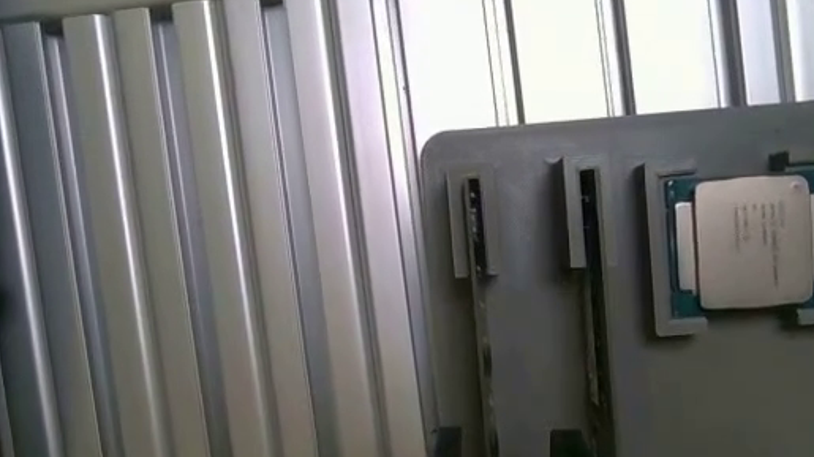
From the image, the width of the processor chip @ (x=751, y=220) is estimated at 4 cm.
